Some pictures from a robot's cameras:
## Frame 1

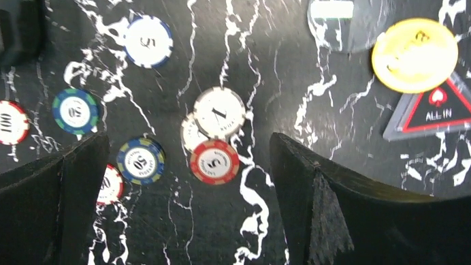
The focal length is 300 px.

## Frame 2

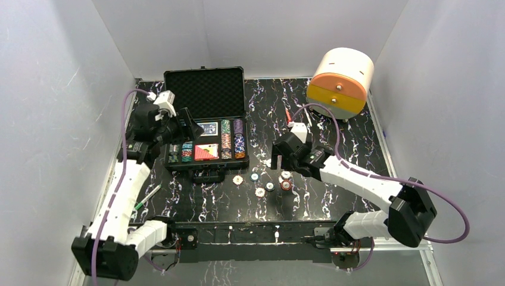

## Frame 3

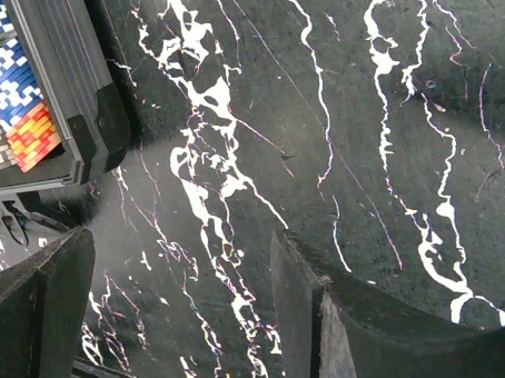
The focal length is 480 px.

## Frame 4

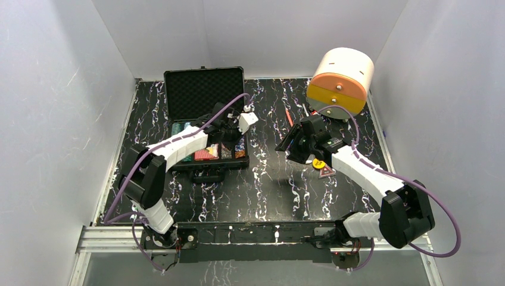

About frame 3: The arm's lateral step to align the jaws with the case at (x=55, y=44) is three inches left.
